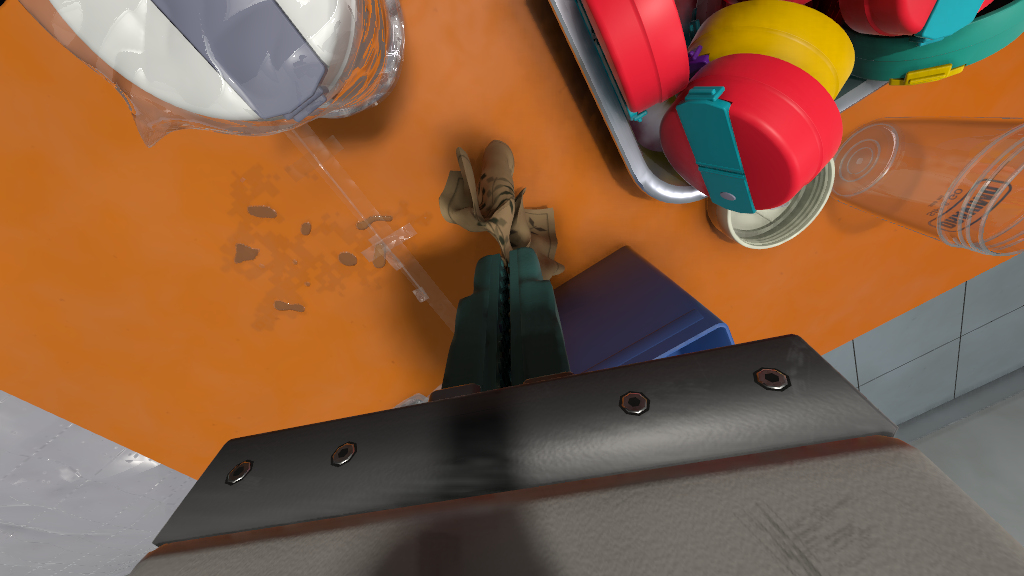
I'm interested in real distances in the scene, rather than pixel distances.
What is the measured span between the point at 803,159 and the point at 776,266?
8.49 inches

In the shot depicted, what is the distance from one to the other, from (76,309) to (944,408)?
3036mm

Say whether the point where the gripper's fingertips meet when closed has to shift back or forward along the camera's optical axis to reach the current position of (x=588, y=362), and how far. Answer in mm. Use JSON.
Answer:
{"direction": "forward", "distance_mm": 78}

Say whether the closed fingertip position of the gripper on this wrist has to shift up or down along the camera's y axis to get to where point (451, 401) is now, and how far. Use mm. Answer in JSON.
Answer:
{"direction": "down", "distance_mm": 28}

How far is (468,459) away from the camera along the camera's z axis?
5.6 centimetres

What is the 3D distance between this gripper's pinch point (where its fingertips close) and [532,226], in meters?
0.100

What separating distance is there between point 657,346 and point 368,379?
0.260 m

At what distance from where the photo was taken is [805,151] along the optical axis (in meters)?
0.165

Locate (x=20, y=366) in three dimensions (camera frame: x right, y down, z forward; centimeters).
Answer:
(-38.5, 6.2, 28.3)

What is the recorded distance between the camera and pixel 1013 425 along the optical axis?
5.503 ft

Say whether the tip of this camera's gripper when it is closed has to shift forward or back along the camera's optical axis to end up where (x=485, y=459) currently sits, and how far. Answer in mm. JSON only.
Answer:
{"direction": "back", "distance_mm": 97}

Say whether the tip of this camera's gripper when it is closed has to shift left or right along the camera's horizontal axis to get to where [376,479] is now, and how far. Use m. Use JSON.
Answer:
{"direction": "left", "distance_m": 0.021}

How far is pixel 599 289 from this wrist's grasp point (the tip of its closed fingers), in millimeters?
144

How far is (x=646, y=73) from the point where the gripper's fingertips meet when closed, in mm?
116

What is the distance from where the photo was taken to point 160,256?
25.8cm

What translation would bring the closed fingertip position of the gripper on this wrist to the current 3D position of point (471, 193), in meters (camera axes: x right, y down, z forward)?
(-0.017, -0.033, 0.001)

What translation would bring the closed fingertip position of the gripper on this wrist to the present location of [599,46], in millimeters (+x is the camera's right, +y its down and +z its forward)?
(46, -117, 33)

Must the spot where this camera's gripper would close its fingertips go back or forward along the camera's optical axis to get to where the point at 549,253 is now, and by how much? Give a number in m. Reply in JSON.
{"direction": "forward", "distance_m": 0.070}

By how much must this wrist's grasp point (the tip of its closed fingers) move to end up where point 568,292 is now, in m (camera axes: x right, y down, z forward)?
(0.048, 0.011, 0.147)

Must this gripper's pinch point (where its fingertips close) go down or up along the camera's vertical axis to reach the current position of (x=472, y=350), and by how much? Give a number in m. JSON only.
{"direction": "down", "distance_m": 0.024}
